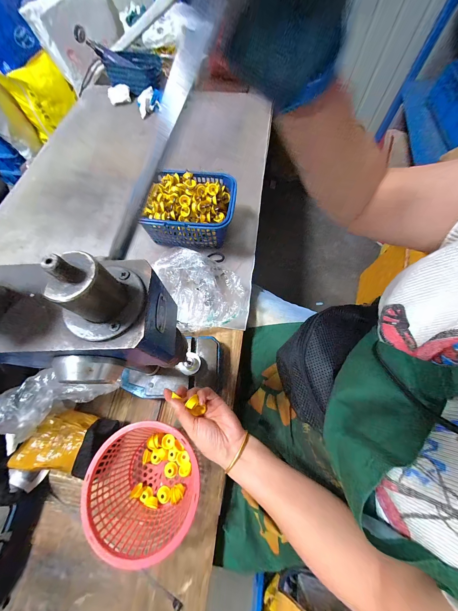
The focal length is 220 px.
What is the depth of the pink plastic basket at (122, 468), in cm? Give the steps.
Edges: (140, 421), (140, 569)
True size ≈ 25.3 cm
Size in pixels = 569 - 421 = 148 px
Distance from the camera = focal length × true size / size in pixels = 220 × 25.3 / 148 = 37.6 cm
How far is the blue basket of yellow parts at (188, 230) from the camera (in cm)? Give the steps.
Edges: (144, 213), (233, 213)
True size ≈ 23.1 cm
Size in pixels = 233 - 144 = 89 px
Distance from the camera = focal length × true size / size in pixels = 220 × 23.1 / 89 = 57.1 cm
